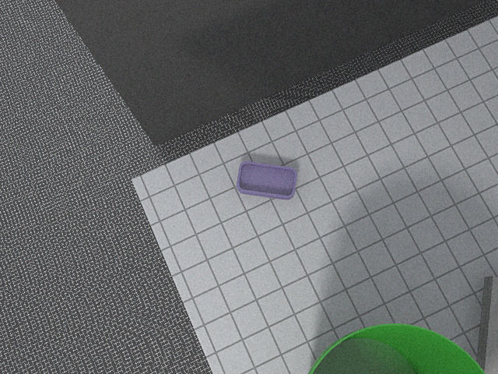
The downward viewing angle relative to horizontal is 77°.
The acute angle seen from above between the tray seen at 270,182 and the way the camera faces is 78°.
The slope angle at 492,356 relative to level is 0°.
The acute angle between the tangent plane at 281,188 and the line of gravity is 90°.
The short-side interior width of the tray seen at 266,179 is 0.03 metres.
